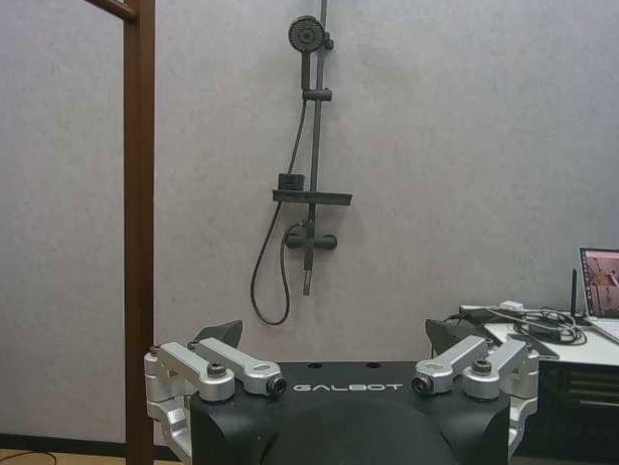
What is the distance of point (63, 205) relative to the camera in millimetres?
1548

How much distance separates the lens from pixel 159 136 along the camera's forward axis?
1.504 metres

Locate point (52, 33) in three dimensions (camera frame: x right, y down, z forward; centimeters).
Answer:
(-96.2, -74.6, 149.5)

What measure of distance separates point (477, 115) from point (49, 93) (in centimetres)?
160.3

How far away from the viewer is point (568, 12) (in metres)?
1.380

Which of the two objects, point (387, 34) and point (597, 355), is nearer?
point (597, 355)

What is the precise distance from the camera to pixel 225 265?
5.020ft

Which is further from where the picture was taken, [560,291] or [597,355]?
[560,291]

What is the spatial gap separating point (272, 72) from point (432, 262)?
3.017ft

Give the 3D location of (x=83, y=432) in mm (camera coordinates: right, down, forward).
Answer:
(-938, 828, 1630)

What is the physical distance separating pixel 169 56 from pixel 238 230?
694 mm

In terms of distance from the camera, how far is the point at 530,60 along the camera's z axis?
140.2 cm

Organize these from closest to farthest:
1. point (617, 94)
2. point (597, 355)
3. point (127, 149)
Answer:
1. point (127, 149)
2. point (597, 355)
3. point (617, 94)

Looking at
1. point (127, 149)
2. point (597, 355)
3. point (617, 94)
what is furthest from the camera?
point (617, 94)

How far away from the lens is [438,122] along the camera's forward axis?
56.73 inches

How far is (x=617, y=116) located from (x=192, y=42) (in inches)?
61.45

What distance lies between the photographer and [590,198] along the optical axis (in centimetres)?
142.8

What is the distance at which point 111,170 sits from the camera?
1526mm

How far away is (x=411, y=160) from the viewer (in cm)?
145.8

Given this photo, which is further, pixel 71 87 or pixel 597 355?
pixel 71 87

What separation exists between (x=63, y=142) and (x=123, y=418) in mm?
1099

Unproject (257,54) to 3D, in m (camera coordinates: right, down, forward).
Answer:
(-0.192, -0.651, 1.459)

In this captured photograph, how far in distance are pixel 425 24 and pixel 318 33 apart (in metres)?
0.437
